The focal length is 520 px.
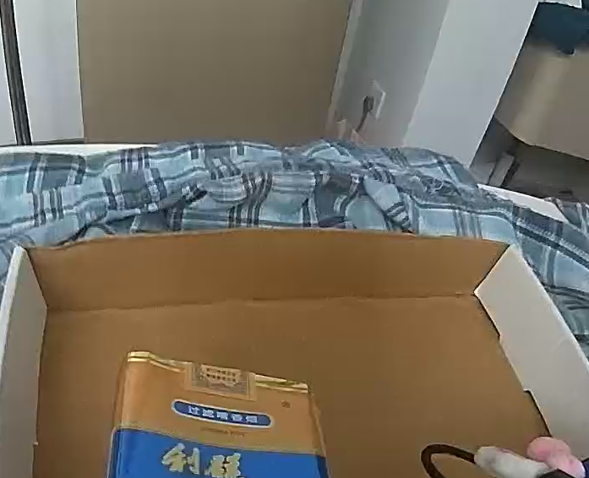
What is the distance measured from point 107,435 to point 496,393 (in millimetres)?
182

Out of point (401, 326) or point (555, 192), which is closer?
point (401, 326)

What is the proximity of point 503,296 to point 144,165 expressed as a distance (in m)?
0.215

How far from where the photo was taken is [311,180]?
0.295 meters

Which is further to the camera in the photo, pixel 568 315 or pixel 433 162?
pixel 433 162

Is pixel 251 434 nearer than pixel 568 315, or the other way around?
pixel 251 434

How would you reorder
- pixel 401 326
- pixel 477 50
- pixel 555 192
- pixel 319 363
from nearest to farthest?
pixel 319 363 < pixel 401 326 < pixel 477 50 < pixel 555 192

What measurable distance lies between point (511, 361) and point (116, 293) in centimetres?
20.1

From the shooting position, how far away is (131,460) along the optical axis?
0.325ft

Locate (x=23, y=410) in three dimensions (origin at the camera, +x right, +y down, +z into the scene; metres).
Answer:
(-0.095, 0.057, 0.156)

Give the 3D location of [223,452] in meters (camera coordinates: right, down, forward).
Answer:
(-0.016, 0.048, 0.111)

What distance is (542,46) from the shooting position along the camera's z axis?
121.7 centimetres

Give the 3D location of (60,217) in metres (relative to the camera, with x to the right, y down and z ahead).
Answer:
(-0.120, -0.016, 0.253)

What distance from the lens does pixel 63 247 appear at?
195 millimetres

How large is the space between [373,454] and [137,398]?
117 millimetres

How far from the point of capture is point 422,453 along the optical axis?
0.658ft

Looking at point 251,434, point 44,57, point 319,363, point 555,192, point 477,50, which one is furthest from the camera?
point 555,192

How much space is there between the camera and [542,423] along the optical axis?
22.8 cm

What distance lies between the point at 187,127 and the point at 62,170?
0.827m

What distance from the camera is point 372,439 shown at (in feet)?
0.657

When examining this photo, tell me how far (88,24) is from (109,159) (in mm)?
727

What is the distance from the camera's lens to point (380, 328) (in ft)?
0.813

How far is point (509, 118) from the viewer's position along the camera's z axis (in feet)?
4.604
